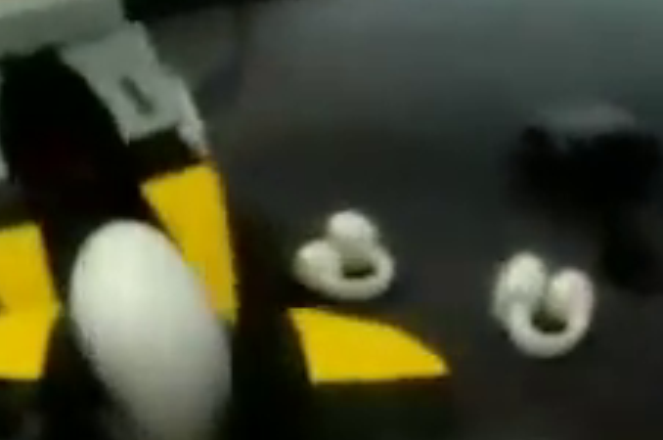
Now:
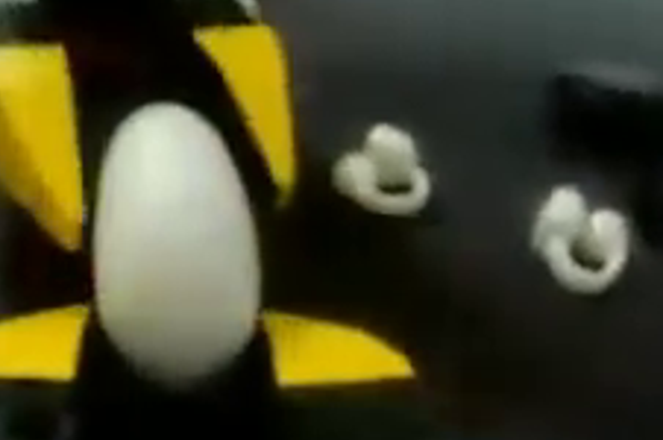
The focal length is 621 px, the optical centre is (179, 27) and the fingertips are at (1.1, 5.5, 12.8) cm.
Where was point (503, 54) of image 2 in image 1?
[470, 109]
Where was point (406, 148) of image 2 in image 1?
[367, 230]
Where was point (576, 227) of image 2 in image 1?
[538, 292]
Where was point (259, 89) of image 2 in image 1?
[202, 230]
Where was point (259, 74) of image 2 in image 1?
[201, 215]
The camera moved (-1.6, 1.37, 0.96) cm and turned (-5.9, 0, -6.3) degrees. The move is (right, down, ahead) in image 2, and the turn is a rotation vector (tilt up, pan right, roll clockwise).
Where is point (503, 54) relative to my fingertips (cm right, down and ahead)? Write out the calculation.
Match in image 1: (470, 109)
Lens distortion: too large to triangulate
Estimated depth: about 28.3 cm
Right of the camera: about 16.3 cm
Down from the camera: about 1.3 cm
Offset = (right, down, depth) - fingertips = (16.3, 1.3, 28.3) - (1.1, 5.5, 12.8) = (15.2, -4.2, 15.5) cm
Is that point where the fingertips would close? no
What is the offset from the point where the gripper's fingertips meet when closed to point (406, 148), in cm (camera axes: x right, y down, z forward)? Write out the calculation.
Match in image 1: (367, 230)
Lens distortion: large, but it mostly cancels out here
Corrected for the turn = (367, 230) rotated by (5.9, 0, 6.3) degrees = (342, 180)
Shift in x = 342 - 406 = -64 px
Pixels from centre = 342 - 179 = 163 px
Depth = (focal length * move right - pixels from centre * move ahead) / shift = (621 * (-1.6) - 163 * 0.96) / (-64) = (-993.6 - 156.48) / (-64) = -1150.08 / (-64) = 18.0 cm
Right of the camera: about 7.0 cm
Down from the camera: about 3.7 cm
Offset = (right, down, depth) - fingertips = (7.0, 3.7, 18.0) - (1.1, 5.5, 12.8) = (5.9, -1.8, 5.2) cm
Is that point where the fingertips would close? no
